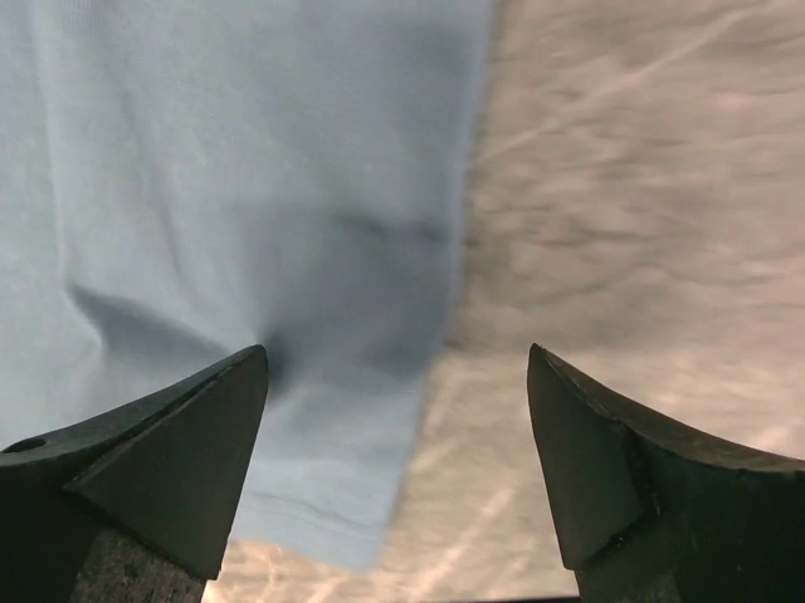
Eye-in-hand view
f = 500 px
Are the gripper fingertips closer than 1 inch to the cloth at [233, 175]?
Answer:
No.
